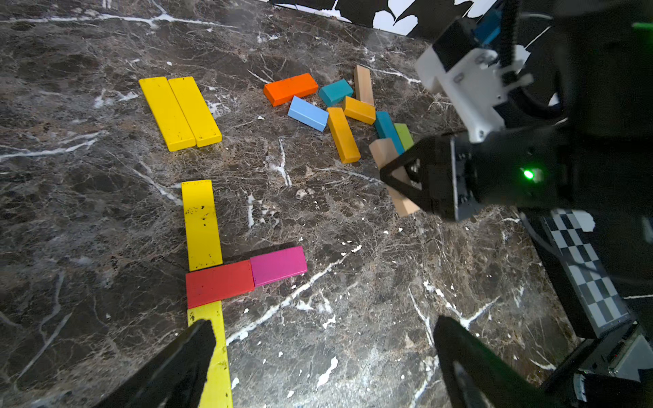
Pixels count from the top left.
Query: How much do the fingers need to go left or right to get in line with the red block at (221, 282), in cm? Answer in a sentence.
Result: The left-right offset of the red block at (221, 282) with respect to the end effector is 9.7 centimeters left.
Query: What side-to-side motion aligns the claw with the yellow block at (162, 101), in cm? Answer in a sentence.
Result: With respect to the gripper tips, the lateral displacement of the yellow block at (162, 101) is 18.8 centimeters left.
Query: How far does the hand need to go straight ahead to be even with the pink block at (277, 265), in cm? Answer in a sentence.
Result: To be level with the pink block at (277, 265), the gripper must still advance 12.9 centimeters.
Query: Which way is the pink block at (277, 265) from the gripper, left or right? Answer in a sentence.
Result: In the photo, the pink block at (277, 265) is found to the left of the gripper.
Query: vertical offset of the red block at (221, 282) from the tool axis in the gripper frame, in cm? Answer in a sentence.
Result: The TCP, moving up or down in the tool frame to center on the red block at (221, 282), needs to go 8.2 centimeters down.
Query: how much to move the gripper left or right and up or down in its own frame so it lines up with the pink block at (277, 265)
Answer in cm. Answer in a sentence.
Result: The sideways and vertical offset from the gripper's axis to the pink block at (277, 265) is 4.7 centimeters left and 8.6 centimeters down.
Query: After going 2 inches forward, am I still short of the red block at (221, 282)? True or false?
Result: true
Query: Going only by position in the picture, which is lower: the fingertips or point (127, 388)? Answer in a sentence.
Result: In the picture, point (127, 388) appears lower than the fingertips.
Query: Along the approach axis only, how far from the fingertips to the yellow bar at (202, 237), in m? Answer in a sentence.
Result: In the pointing direction, the distance still to close between the jaws and the yellow bar at (202, 237) is 0.129 meters.
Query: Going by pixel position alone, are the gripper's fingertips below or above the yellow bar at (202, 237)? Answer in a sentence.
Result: The gripper's fingertips appear below the yellow bar at (202, 237) in the picture.
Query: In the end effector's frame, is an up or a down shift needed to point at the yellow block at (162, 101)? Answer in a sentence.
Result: To aim directly at the yellow block at (162, 101), the end effector must shift, in its own frame, up.
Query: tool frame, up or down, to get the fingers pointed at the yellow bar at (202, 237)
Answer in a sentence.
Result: In the gripper's frame, pointing straight at the yellow bar at (202, 237) requires the gripper to move down.
